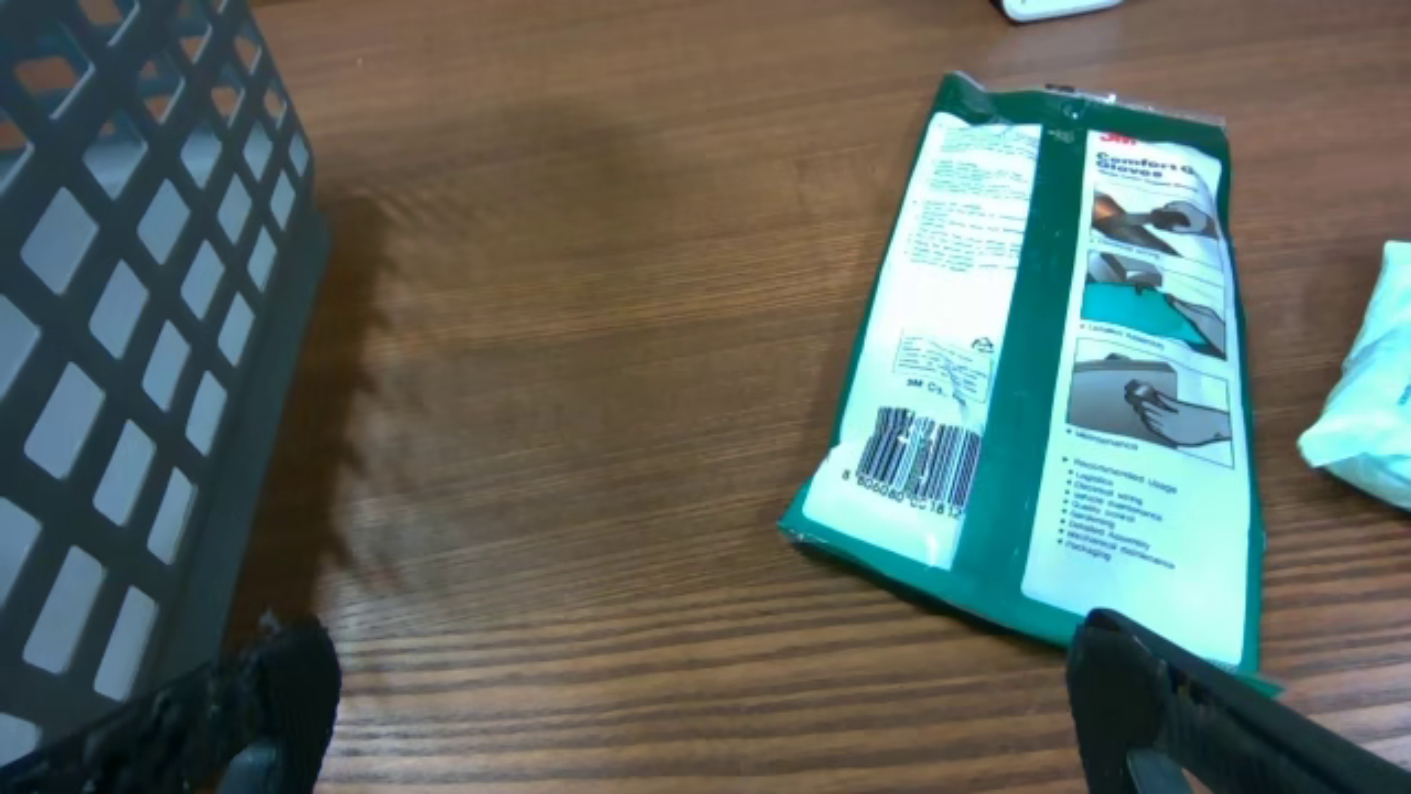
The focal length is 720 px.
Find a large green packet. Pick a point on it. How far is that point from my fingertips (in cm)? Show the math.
Where the fingertips would meet: pixel (702, 652), depth ≈ 9.5 cm
Large green packet: pixel (1030, 484), depth ≈ 22.7 cm
Ahead = object depth - fingertip depth = 22.7 - 9.5 = 13.2 cm
Right of the fingertips ≈ 10.3 cm
Down from the fingertips ≈ -0.7 cm
Total distance = sqrt(ahead^2 + right^2 + down^2) = sqrt(13.2^2 + 10.3^2 + (-0.7)^2) = 16.8 cm
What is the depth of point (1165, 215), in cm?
29.3
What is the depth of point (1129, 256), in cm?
27.9
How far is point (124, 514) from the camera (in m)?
0.19
